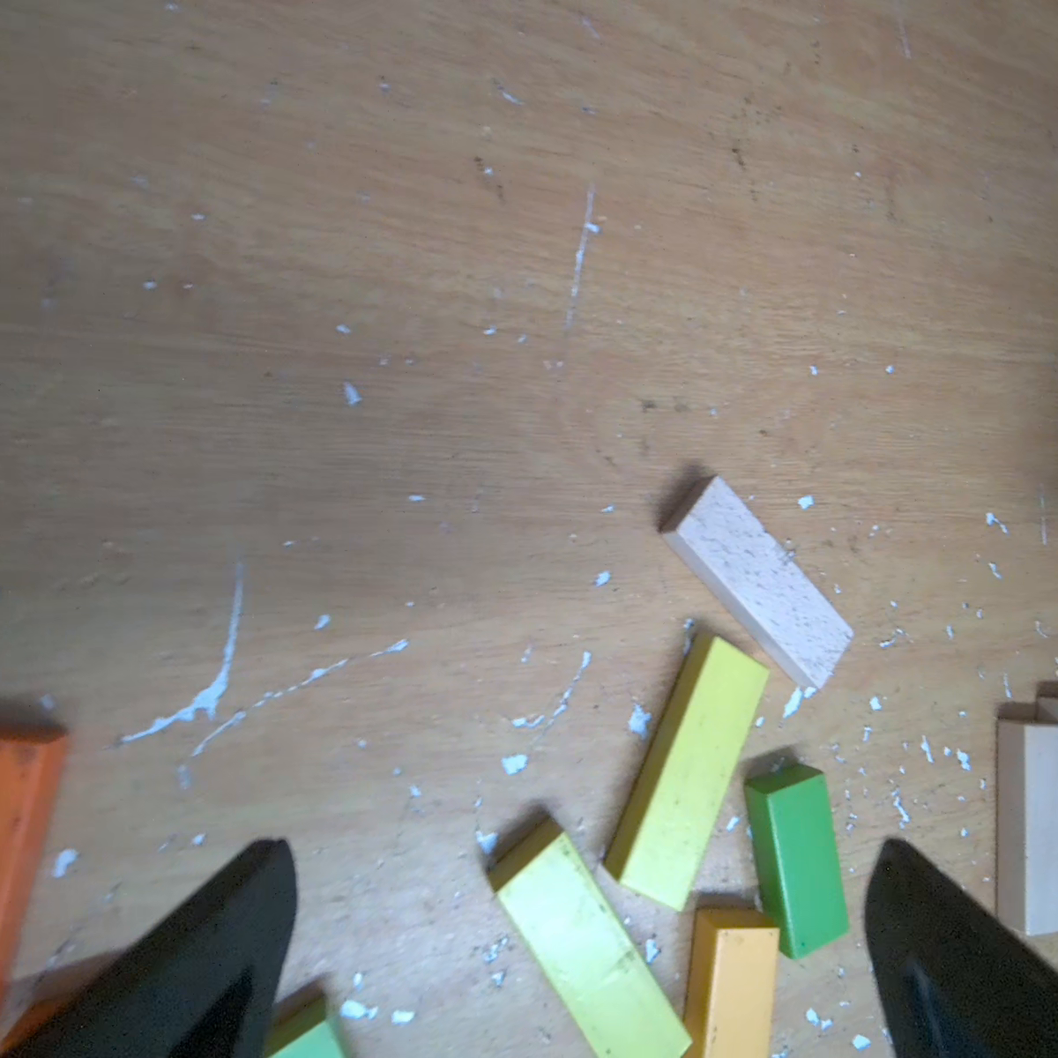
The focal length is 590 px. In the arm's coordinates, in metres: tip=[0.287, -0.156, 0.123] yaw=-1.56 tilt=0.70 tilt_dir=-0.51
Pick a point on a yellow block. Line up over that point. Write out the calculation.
Yellow block: at (585, 943)
Where the gripper would land: (434, 735)
Error right in the image: about 0.050 m
Error up in the image: about -0.066 m
Image right, in the arm's axes = (cos(yaw), sin(yaw)) = (cos(-1.56), sin(-1.56)) = (0.011, -1.000)
Image up, in the arm's axes = (-sin(yaw), cos(yaw)) = (1.000, 0.011)
Move = error right * image right + error up * image up = 0.050 * (0.011, -1.000) + (-0.066) * (1.000, 0.011) = (-0.065, -0.051) m
New position = tip + move = (0.287, -0.156) + (-0.065, -0.051) = (0.222, -0.207) m
Length of the move = sqrt((-0.065)^2 + (-0.051)^2) = 0.083 m
Lined up before moving (within 0.02 m)? 0.083 >= 0.02, so no
